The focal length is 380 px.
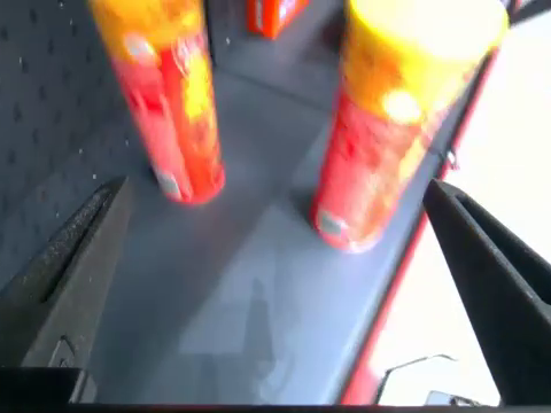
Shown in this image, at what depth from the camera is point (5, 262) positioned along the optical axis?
0.998 ft

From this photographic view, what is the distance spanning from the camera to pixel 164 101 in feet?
0.845

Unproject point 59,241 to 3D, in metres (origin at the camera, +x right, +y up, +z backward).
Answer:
(-0.053, -0.009, -0.089)

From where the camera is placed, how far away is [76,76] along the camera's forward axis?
0.981 feet

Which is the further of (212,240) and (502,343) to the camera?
(212,240)

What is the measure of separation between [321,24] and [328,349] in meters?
0.433

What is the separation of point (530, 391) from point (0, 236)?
1.152ft

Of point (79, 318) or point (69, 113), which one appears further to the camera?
point (69, 113)

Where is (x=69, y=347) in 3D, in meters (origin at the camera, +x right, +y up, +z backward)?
(-0.044, -0.030, -0.077)

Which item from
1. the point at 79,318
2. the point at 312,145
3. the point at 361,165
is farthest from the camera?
the point at 312,145

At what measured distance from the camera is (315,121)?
42.8 centimetres

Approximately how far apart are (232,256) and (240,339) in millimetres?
72

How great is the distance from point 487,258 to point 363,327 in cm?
22.6

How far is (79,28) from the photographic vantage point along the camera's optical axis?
11.21 inches

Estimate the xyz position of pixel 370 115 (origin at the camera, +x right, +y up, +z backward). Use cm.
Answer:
(5.3, 5.1, -21.8)

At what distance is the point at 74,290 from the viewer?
7.8 cm

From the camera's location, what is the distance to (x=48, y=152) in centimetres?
30.5

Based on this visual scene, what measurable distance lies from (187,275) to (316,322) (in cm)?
11.5

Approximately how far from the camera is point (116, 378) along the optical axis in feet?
0.899

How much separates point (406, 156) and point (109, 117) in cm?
27.0

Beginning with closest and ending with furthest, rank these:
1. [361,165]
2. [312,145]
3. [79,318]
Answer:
[79,318] → [361,165] → [312,145]

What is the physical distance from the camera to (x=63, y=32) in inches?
10.77

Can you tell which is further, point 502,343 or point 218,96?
point 218,96
